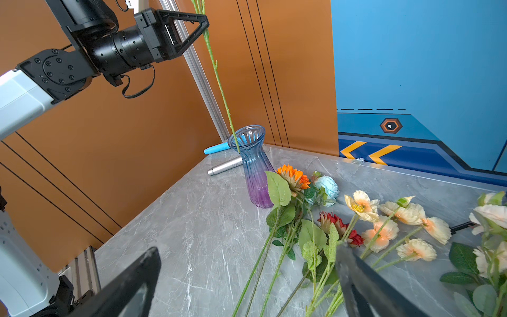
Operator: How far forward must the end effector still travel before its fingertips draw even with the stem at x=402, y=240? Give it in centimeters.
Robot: 18.6 centimeters
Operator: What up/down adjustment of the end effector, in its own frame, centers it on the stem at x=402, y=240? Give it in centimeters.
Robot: 21.4 centimeters down
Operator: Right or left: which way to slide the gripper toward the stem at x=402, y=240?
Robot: right
